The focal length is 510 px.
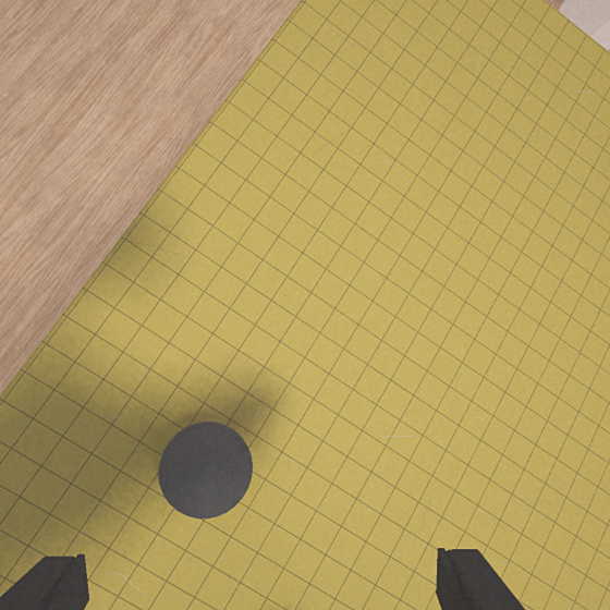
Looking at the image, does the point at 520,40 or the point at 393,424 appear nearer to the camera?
the point at 393,424

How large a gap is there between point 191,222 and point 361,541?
191mm

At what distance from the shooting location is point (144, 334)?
0.844 feet

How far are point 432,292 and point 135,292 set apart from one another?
0.164 metres

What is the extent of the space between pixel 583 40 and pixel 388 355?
0.837ft

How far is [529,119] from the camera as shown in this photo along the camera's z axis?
324mm

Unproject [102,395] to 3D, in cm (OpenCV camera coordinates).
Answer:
(-9.9, 4.5, 25.0)

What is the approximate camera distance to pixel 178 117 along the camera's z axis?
1.110 m

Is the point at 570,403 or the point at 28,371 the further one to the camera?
the point at 570,403

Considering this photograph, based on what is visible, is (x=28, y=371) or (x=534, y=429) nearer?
(x=28, y=371)

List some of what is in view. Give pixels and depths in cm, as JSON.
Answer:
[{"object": "ball", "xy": [205, 470], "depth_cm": 21.5}]

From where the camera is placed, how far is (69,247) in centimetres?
102.9

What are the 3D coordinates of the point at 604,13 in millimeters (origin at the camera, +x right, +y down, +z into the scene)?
(586, -571, 998)

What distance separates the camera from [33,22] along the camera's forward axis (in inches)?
42.02

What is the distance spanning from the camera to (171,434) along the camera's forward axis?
0.835ft

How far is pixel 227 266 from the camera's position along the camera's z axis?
0.888ft

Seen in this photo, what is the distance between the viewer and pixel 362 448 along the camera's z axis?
0.275m

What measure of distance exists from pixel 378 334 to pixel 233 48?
3.539ft
